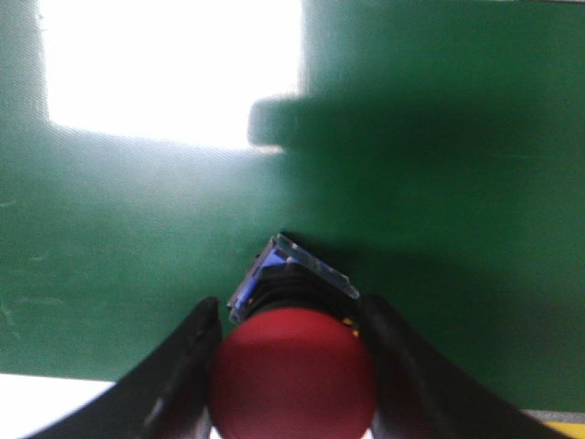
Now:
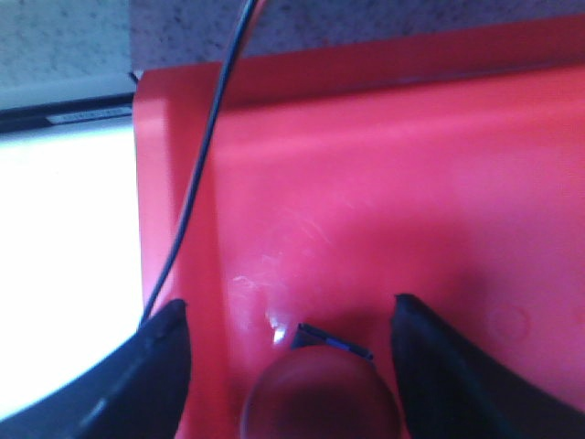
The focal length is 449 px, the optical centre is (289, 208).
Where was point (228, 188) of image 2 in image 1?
out of view
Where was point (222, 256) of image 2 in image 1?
out of view
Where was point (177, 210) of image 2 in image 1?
out of view
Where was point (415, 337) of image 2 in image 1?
on the gripper
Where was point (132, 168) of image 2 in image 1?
out of view
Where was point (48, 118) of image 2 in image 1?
out of view
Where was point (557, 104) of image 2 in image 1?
out of view
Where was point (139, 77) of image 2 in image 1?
out of view
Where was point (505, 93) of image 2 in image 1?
out of view
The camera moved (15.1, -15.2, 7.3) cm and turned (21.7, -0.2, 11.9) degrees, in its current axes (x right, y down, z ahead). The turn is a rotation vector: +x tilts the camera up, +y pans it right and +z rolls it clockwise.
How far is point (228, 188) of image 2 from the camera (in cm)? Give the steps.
Same point in image 1: out of view, so can't triangulate
Depth by eye: about 19.5 cm
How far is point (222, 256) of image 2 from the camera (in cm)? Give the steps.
Same point in image 1: out of view, so can't triangulate
Depth by eye: about 18.9 cm
